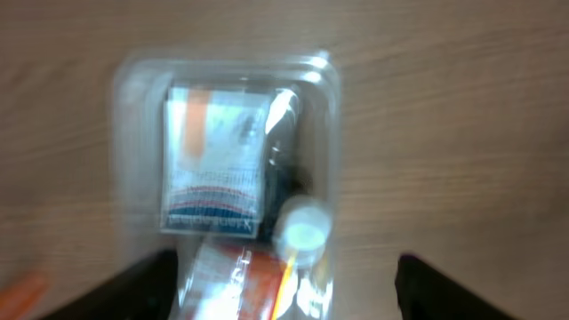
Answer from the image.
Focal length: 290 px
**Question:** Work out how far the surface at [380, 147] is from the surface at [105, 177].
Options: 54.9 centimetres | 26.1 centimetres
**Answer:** 26.1 centimetres

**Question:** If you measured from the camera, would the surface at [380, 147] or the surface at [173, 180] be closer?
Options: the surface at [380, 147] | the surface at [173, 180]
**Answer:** the surface at [173, 180]

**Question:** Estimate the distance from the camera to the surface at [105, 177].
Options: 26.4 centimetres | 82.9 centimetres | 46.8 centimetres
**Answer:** 26.4 centimetres

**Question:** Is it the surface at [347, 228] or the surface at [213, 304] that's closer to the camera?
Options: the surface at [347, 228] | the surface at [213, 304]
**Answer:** the surface at [213, 304]

